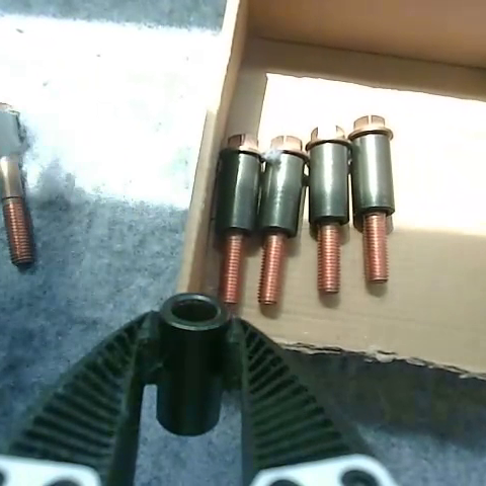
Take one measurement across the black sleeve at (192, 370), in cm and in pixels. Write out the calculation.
Actual size ~ 4.0 cm
Endpoints: (189, 436), (197, 292)
Size in pixels = sqrt((197 - 189)**2 + (436 - 292)**2) = 144 px
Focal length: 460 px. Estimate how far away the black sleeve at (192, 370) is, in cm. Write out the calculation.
Distance = focal length * actual size / size in pixels = 460 * 4.0 / 144 = 12.8 cm
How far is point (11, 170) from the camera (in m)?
0.204
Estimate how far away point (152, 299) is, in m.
0.201
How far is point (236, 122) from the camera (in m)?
0.221
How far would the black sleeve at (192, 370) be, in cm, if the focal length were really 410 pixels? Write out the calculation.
Distance = focal length * actual size / size in pixels = 410 * 4.0 / 144 = 11.4 cm
